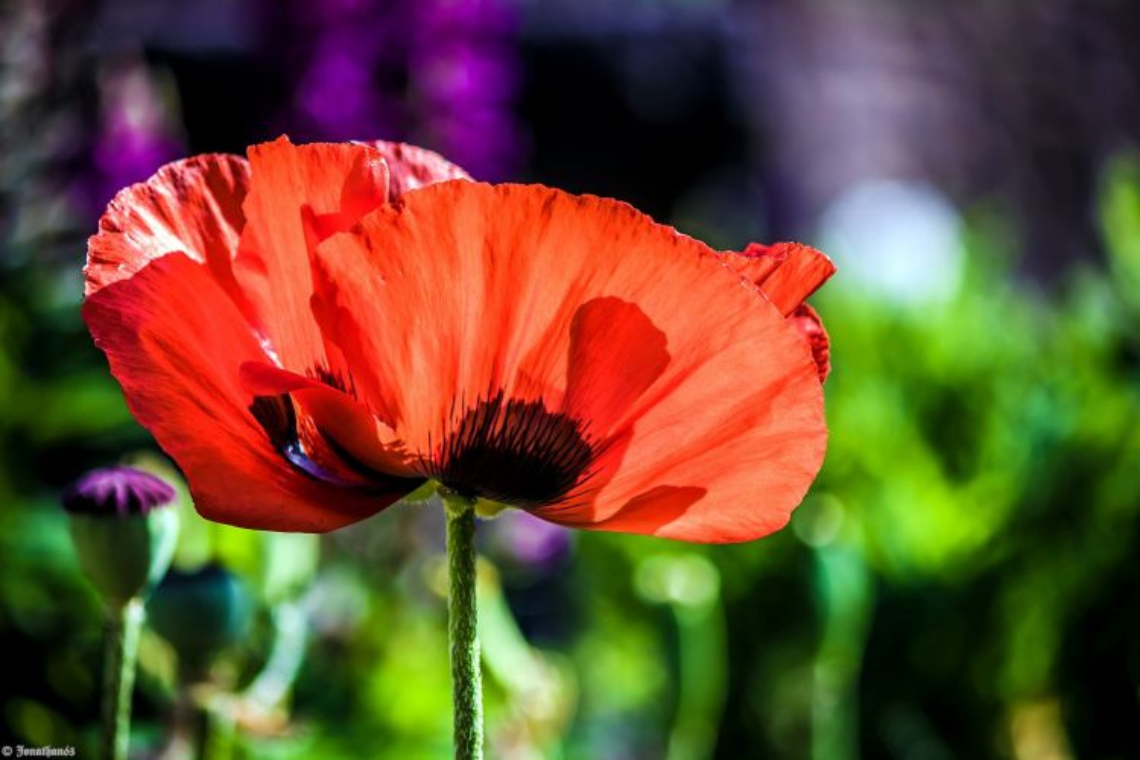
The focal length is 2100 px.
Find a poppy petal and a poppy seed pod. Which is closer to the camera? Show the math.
Poppy petal: at (551, 315), depth ≈ 34.6 cm
Poppy seed pod: at (122, 529), depth ≈ 38.5 cm
Comparison: 34.6 < 38.5
Closer: poppy petal
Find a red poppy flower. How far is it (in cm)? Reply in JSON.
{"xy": [455, 345], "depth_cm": 34.5}
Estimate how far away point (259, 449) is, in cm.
34.5
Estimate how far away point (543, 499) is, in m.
0.363
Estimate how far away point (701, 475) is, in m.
0.351
